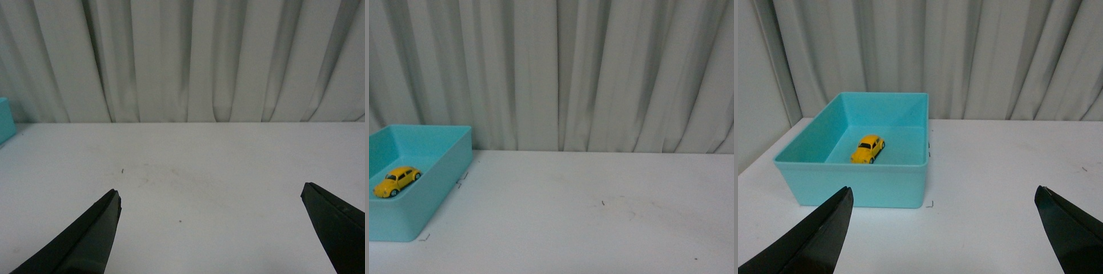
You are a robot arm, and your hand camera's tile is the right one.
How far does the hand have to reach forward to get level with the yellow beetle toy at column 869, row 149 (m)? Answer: 0.338 metres
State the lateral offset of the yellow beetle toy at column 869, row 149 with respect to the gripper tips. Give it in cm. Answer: left: 11.9 centimetres
